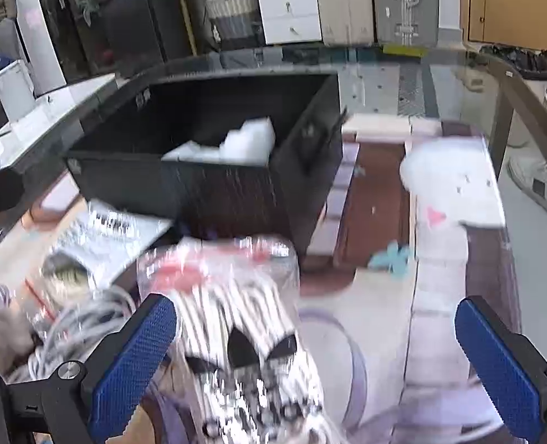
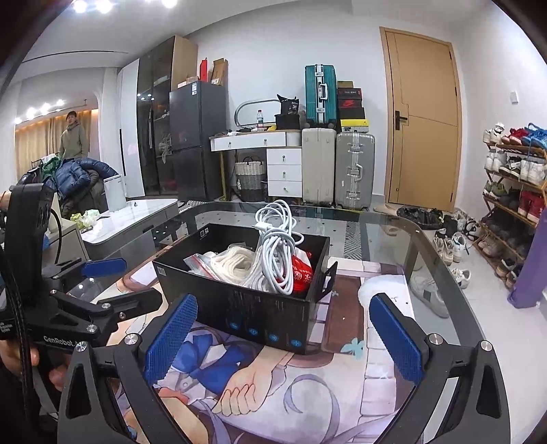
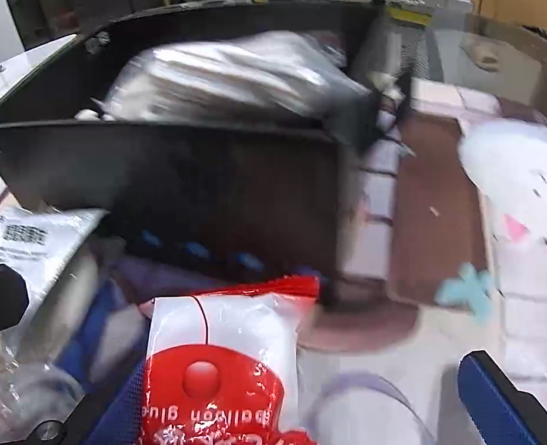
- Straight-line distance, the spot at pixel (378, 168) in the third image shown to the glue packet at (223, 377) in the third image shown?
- The spot at pixel (378, 168) in the third image shown and the glue packet at (223, 377) in the third image shown sit about 5.0 inches from each other.
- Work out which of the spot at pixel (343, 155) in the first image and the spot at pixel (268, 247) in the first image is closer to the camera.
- Comparing the spot at pixel (343, 155) in the first image with the spot at pixel (268, 247) in the first image, the nearer to the camera is the spot at pixel (268, 247) in the first image.
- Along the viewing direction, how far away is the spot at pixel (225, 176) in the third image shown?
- The z-distance from the camera to the spot at pixel (225, 176) in the third image shown is 3.6 inches.
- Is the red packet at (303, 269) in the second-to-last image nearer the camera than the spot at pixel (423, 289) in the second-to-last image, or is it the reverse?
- In the comparison between the red packet at (303, 269) in the second-to-last image and the spot at pixel (423, 289) in the second-to-last image, the closer to the camera is the red packet at (303, 269) in the second-to-last image.
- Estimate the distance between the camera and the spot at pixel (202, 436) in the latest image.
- Seen from the camera, the spot at pixel (202, 436) in the latest image lies at a depth of 3.2 inches.
